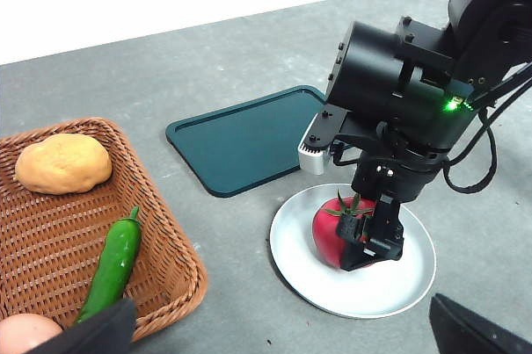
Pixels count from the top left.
In 'from the camera, the tomato located at x=330, y=230 is on the ___ of the green pepper located at x=115, y=264', which option is correct, right or left?
Answer: Right
Picture this frame reflected across its vertical center line. On which side of the tomato located at x=330, y=230, right or left, does the green pepper located at x=115, y=264 land?
Answer: Right
Reading the photo as a north-up map, which of the orange-yellow fruit located at x=63, y=162 or the green pepper located at x=115, y=264 would you reach first when walking in from its northern edge?
Answer: The orange-yellow fruit
